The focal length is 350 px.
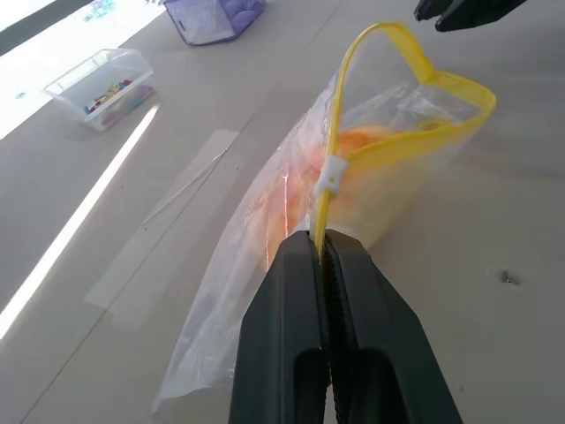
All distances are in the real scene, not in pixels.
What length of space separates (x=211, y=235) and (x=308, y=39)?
0.900 ft

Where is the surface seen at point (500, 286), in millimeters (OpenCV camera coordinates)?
(100, 32, 158)

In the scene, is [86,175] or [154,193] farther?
[86,175]

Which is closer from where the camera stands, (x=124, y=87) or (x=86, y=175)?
(x=86, y=175)

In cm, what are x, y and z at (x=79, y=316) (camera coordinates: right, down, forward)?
(-13.5, 6.7, 23.2)

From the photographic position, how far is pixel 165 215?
27.1 cm

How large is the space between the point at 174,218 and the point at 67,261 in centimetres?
9.4

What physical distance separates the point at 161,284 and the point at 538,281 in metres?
0.206

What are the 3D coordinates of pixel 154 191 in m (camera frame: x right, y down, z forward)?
(-0.107, -0.022, 0.296)

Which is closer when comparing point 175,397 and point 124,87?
point 175,397

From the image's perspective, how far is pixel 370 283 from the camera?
0.069m

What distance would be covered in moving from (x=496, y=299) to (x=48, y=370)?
25.2cm

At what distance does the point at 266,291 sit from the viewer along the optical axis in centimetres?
7.1

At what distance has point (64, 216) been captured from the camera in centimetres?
31.7

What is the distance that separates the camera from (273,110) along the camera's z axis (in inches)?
12.54

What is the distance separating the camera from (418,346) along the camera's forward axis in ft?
0.200

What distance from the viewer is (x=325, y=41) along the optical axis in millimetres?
377

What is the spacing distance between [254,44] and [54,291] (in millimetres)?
348

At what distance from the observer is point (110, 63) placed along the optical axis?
1.498 feet

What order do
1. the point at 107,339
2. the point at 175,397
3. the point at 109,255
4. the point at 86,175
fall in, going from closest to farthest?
the point at 175,397, the point at 107,339, the point at 109,255, the point at 86,175

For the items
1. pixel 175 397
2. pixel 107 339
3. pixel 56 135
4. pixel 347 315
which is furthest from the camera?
pixel 56 135

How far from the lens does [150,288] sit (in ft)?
0.746

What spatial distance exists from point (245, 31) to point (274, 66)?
0.135 meters
